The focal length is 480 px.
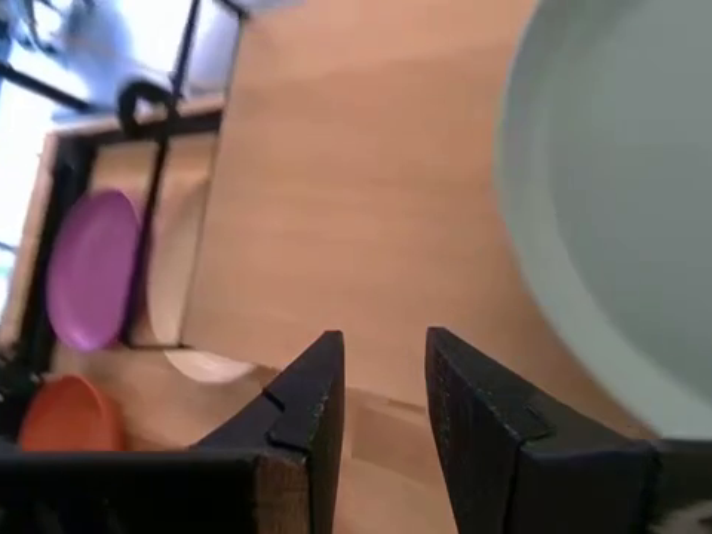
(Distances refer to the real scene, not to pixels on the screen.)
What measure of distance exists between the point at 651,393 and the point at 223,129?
0.24m

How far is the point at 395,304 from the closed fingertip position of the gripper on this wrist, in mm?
91

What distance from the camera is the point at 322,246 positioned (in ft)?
0.74

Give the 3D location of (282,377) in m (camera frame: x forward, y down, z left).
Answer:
(0.079, 0.018, 0.012)

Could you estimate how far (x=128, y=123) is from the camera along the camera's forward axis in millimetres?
565

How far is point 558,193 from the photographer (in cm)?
15.8

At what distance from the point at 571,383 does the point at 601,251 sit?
4.5 centimetres

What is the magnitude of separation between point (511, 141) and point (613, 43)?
47 mm

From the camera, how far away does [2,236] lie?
2663 mm

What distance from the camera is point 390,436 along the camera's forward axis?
348 mm

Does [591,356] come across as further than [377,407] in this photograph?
No

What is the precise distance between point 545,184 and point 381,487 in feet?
0.87

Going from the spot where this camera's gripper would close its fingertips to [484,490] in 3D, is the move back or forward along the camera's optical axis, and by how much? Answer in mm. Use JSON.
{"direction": "back", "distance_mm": 37}

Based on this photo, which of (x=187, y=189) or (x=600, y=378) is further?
(x=187, y=189)

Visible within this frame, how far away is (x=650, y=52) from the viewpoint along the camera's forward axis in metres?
0.15

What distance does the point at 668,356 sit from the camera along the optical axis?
13.7cm

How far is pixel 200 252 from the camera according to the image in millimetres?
269

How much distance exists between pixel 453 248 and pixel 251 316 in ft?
0.36

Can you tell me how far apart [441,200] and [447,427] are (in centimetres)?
12.4

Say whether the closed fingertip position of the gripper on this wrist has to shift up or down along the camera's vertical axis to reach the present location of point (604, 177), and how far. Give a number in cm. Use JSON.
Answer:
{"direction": "up", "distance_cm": 4.7}

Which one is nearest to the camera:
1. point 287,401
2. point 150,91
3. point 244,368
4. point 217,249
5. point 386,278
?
point 287,401

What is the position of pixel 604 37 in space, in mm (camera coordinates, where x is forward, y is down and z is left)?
(160, -76, -82)

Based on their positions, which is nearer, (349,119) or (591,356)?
(591,356)

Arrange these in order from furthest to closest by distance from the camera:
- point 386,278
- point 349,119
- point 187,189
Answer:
point 187,189 > point 349,119 > point 386,278

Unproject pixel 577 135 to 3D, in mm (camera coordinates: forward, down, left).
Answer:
(159, -43, -72)

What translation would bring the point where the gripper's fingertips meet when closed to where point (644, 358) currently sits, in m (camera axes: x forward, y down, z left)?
(0.030, 0.007, -0.076)

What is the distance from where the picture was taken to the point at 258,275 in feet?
0.80
